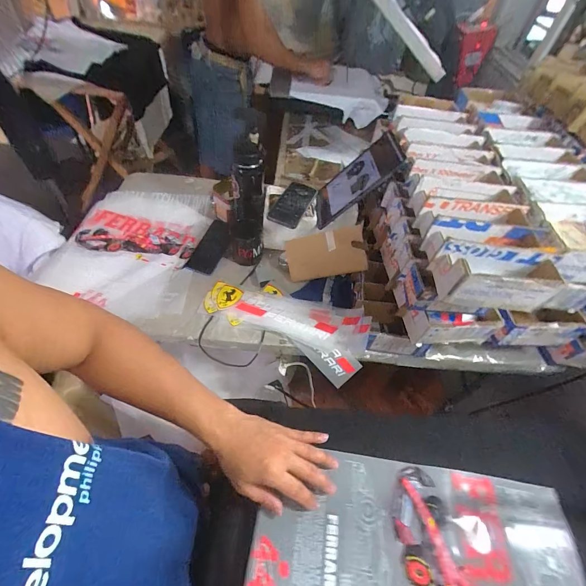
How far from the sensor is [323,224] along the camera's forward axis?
2.745ft

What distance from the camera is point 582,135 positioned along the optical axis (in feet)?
2.38

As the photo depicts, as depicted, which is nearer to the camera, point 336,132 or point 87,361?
point 87,361

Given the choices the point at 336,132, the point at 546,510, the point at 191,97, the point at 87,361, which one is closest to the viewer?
the point at 87,361

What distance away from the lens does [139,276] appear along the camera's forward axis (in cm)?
84.7

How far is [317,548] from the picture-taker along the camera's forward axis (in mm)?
406

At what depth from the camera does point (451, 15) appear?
1.33m

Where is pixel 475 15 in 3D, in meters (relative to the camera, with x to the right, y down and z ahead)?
(0.766, -1.164, 1.332)

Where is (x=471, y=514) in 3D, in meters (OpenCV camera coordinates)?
(0.250, 0.310, 0.443)

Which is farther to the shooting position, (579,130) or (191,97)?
(191,97)

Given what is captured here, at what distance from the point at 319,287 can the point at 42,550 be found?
0.69m

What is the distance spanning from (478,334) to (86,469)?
0.67 meters

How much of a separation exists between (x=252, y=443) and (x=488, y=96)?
1077 mm

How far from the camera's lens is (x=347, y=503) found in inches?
17.23

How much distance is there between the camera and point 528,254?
1.646 feet

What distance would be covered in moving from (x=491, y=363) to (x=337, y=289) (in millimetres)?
407

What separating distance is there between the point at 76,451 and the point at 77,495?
0.089 ft

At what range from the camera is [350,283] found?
796 millimetres

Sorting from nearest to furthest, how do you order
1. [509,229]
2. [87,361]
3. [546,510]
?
[87,361], [546,510], [509,229]

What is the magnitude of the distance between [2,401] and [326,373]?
62.6 centimetres

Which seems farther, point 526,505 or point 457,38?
point 457,38

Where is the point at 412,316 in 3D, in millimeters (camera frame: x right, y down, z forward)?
(252, 50, 671)

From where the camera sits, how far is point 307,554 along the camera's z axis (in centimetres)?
40.1
